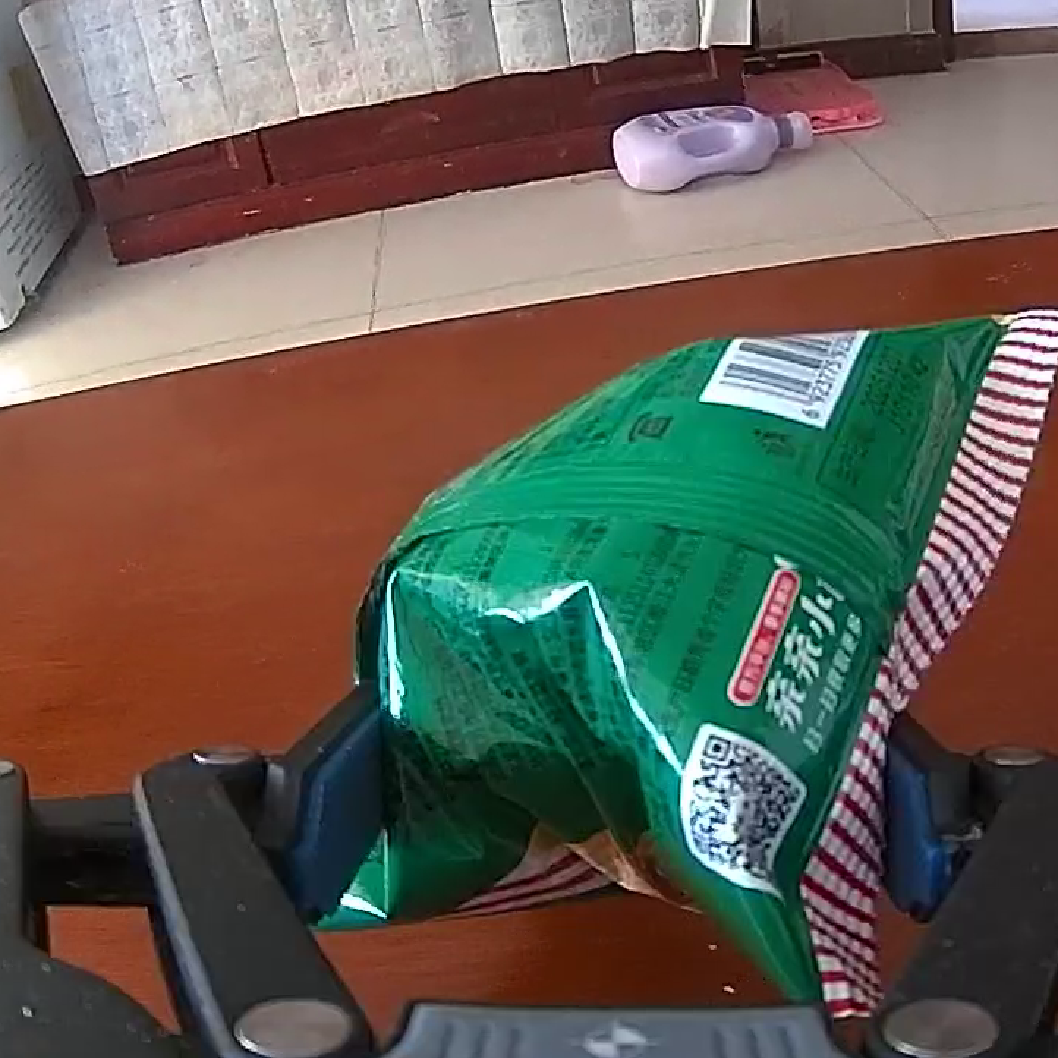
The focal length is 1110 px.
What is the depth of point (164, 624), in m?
0.32
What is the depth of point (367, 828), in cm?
11.6
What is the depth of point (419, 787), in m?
0.12
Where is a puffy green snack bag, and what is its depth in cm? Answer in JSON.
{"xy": [642, 649], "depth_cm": 10.4}
